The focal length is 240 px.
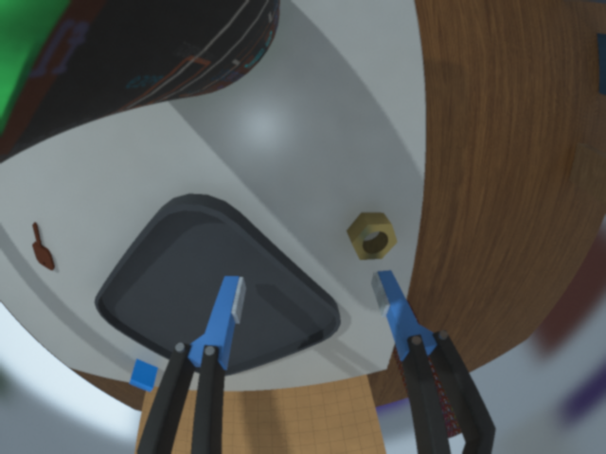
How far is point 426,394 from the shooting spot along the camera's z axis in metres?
0.07

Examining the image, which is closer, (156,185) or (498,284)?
(156,185)

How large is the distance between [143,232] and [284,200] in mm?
85

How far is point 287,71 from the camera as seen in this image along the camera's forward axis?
94 millimetres

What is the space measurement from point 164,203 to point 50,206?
11.3cm

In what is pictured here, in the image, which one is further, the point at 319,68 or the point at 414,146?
the point at 414,146

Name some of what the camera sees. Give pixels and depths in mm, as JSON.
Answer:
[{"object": "cube", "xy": [143, 375], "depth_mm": 219}, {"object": "key", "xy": [42, 251], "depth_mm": 124}, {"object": "tray", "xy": [191, 278], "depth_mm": 152}, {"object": "nut", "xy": [376, 243], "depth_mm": 146}]

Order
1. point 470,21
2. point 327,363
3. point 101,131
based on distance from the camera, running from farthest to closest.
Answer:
point 470,21 → point 327,363 → point 101,131

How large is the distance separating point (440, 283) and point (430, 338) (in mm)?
1593

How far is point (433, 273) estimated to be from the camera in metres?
1.32

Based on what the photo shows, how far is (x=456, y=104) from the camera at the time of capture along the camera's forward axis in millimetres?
777

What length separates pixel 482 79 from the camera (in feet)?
2.32

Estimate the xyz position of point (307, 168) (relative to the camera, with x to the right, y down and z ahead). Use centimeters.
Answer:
(0.2, -3.0, 12.1)

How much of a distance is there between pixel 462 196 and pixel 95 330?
4.558ft

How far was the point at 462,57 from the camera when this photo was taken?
65.8cm

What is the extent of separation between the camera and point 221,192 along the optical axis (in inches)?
4.87

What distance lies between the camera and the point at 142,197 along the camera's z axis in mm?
119

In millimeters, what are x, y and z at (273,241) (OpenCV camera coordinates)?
(-18, 9, 145)
